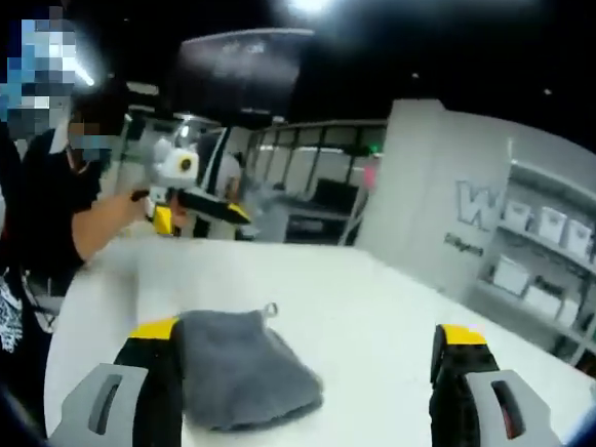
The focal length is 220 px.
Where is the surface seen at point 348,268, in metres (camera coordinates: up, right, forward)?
(-0.175, 0.197, 0.827)

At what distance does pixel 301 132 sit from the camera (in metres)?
4.771

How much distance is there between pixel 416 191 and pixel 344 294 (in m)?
2.163

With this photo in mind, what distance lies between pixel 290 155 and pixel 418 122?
3220 mm

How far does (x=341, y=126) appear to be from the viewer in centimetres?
393.9

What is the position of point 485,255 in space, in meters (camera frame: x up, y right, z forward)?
(-0.339, 2.026, 1.684)

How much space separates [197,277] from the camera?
1.554ft

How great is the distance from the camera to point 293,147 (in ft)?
16.111

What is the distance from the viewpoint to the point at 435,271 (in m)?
2.121

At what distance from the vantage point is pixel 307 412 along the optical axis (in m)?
0.204

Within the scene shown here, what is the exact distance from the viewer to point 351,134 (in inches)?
148.18

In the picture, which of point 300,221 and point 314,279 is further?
point 300,221

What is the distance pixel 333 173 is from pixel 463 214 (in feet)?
8.298

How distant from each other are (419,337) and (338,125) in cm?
423.8

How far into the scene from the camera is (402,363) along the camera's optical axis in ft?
1.103

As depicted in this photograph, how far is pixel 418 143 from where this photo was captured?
88.14 inches

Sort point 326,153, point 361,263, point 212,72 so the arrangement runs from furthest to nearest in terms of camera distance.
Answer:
point 326,153 → point 361,263 → point 212,72

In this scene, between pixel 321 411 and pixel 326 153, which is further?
pixel 326 153

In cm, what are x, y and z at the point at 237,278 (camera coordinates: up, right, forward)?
(-14.1, -15.6, 53.2)

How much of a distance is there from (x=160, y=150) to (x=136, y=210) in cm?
11.9

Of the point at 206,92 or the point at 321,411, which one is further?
the point at 206,92

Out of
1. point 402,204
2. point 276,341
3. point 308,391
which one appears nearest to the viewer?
point 308,391

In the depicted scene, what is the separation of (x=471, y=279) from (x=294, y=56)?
2544 mm
